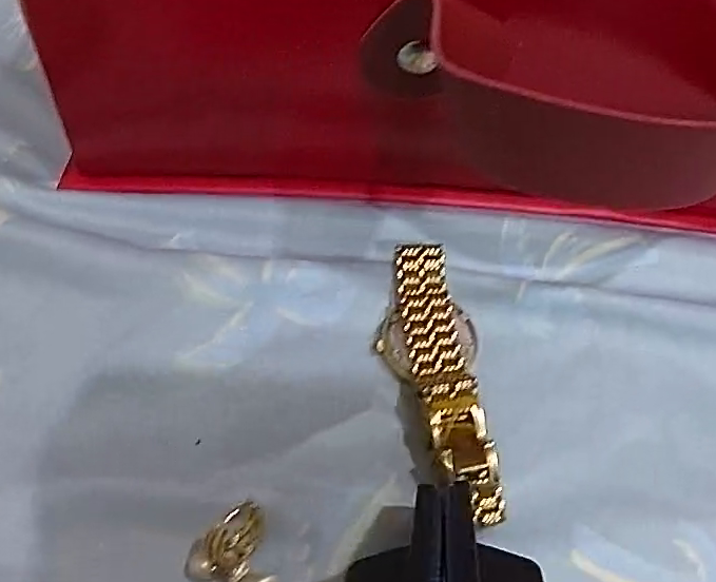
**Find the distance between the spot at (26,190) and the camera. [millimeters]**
Approx. 173 millimeters

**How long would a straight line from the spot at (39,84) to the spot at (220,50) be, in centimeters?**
Approx. 10.2 centimeters

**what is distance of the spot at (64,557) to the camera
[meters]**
Approx. 0.118 meters

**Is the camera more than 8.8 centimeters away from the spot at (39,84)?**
Yes

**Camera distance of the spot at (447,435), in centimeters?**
Approx. 13.1 centimeters

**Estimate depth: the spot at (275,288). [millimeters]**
Approx. 155 millimeters

